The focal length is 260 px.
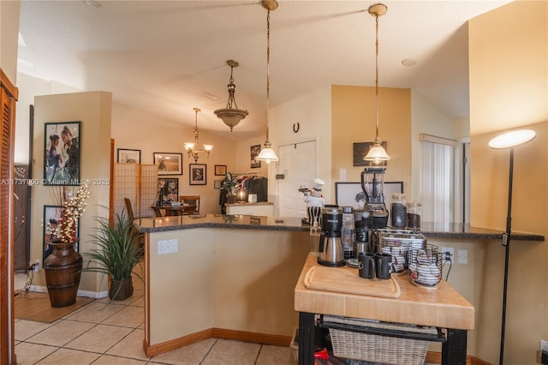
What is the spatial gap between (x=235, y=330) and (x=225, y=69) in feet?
9.94

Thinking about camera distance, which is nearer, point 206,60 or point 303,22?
point 303,22

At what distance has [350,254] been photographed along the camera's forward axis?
1511 millimetres

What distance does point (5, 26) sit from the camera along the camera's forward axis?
1.65 meters

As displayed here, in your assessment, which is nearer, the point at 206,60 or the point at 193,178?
the point at 206,60

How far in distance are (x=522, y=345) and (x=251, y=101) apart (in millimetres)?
4208

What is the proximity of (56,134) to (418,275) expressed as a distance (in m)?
4.00

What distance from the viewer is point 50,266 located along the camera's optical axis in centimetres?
273

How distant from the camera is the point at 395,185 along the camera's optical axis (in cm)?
346

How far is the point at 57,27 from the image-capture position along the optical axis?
2865mm

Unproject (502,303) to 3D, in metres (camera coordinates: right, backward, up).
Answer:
(1.56, -1.75, -0.83)

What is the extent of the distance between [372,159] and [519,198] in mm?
1044

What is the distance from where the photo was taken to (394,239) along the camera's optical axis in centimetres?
138

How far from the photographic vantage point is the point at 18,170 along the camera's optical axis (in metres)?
3.77

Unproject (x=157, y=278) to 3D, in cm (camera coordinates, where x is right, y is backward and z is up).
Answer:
(-92, -202, -76)

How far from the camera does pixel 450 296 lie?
110 cm

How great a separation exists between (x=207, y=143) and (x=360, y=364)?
679 centimetres

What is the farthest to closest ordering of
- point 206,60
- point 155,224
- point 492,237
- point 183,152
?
point 183,152
point 206,60
point 155,224
point 492,237

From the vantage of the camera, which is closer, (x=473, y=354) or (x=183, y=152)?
(x=473, y=354)

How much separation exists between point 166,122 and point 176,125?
0.27 meters

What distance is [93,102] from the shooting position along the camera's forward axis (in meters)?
3.10

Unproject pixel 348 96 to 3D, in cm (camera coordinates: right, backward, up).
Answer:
(105, -360, 121)

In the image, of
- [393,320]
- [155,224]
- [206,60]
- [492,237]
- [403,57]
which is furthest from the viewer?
[206,60]
